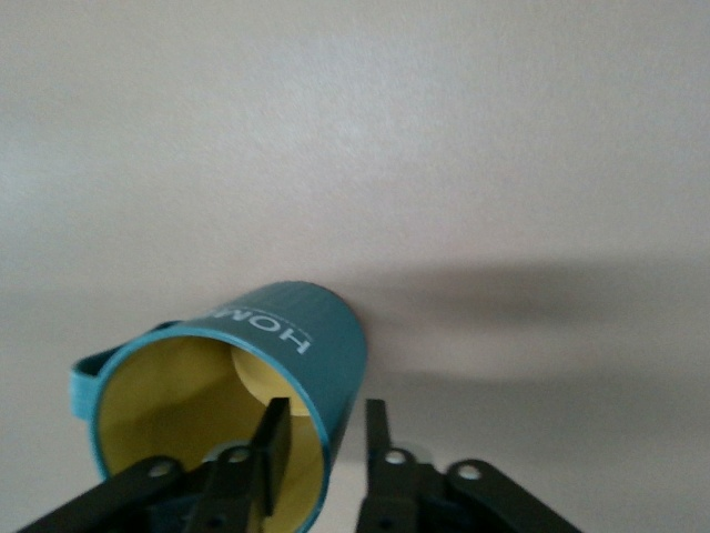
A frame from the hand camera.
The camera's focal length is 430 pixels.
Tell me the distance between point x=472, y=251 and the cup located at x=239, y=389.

It comes to 0.140m.

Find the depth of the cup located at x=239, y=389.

Somewhere near 0.227m.

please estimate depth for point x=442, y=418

The camera is 0.218m from point x=442, y=418.

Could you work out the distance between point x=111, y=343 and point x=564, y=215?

roughly 0.254m

